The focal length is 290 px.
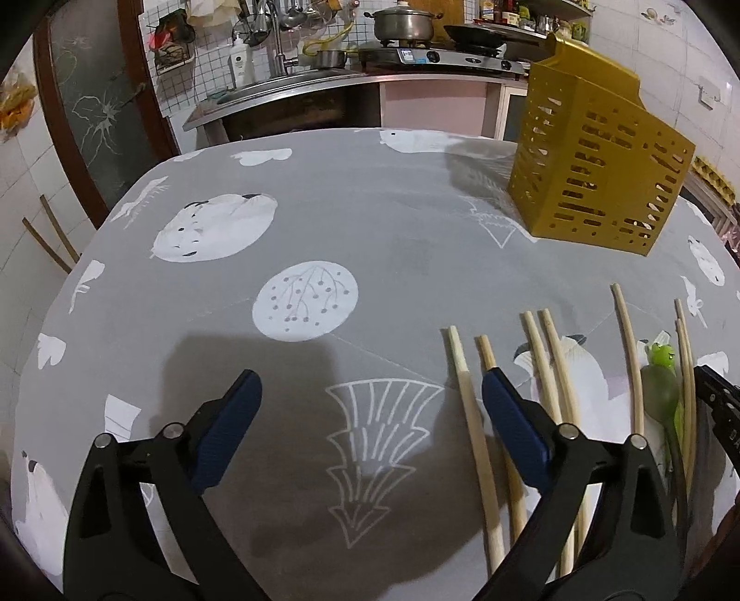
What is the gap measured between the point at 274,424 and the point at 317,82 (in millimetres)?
891

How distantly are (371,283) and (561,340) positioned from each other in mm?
118

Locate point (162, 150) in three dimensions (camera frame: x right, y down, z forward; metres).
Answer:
(-0.999, -0.692, 0.977)

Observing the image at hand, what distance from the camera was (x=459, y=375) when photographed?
0.418ft

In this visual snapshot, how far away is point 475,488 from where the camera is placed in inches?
3.70

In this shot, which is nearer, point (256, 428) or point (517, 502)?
point (517, 502)

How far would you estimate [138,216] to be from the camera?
0.23 meters

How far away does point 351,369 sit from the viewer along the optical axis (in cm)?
13.3

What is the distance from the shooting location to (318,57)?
3.067ft

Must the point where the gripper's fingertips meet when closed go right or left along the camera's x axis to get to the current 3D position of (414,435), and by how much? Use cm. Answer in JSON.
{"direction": "right", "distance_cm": 2.0}

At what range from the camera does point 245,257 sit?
0.18m

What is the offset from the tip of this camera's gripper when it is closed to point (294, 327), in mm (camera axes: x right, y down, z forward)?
(-40, -17, 18)

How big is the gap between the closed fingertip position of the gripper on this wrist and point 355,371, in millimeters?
7

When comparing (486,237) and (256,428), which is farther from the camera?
(486,237)

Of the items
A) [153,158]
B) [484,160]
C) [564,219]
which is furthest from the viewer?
[153,158]

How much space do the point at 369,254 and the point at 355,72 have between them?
0.94 m

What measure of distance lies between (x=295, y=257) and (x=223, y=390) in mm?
96

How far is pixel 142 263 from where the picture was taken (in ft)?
0.61

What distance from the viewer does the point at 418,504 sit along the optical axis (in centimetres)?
9.2

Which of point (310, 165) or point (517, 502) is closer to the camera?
point (517, 502)

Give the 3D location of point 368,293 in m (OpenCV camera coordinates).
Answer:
(-0.001, -0.001, 0.162)

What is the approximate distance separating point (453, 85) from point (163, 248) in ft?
3.75

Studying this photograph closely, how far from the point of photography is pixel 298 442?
0.11 meters

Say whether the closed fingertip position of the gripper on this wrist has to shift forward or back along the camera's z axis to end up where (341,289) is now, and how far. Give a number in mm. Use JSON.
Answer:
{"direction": "forward", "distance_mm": 33}

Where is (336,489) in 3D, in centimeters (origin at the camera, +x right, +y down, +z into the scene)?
(-1.4, 8.0, 9.7)

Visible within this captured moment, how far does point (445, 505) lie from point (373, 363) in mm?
75

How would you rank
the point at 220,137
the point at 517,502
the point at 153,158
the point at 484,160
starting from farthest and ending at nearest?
the point at 153,158
the point at 220,137
the point at 484,160
the point at 517,502
